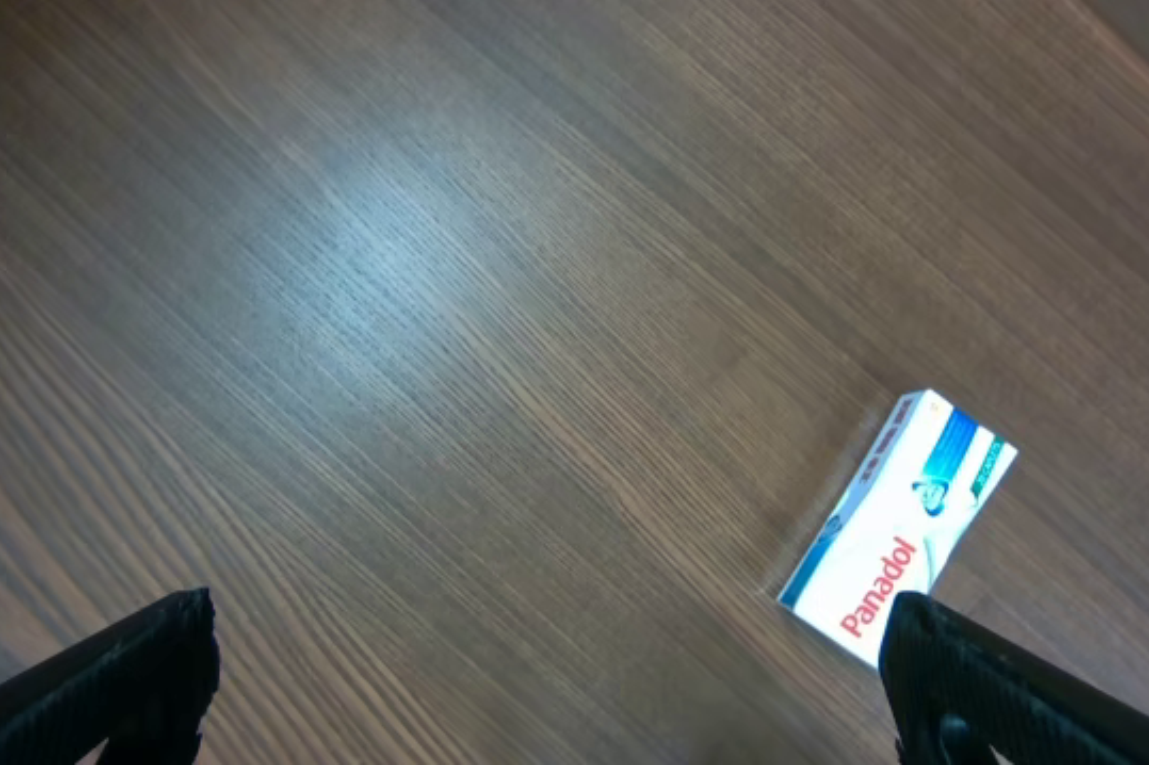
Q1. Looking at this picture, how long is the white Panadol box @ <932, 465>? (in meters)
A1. ~0.12 meters

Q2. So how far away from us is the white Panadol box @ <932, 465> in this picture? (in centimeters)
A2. ~31 centimeters

